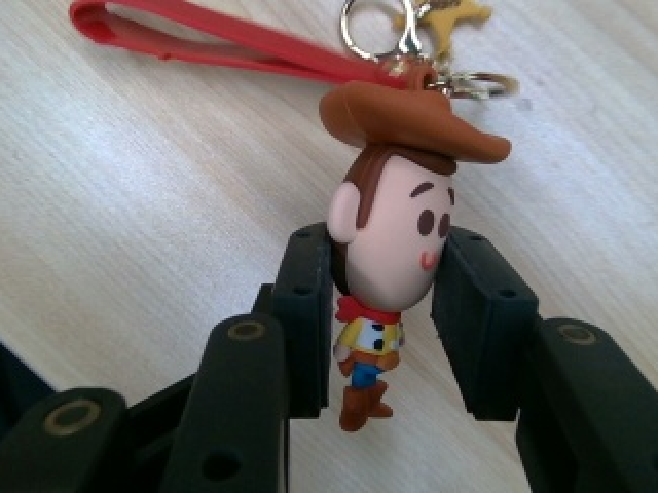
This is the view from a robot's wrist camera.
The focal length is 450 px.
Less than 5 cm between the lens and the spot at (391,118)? Nope.
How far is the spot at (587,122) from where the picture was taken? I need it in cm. 14.5
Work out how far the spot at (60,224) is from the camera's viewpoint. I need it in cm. 15.8
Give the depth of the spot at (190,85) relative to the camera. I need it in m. 0.151
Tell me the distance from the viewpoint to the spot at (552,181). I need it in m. 0.147
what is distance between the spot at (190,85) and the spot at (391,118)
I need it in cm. 9.2
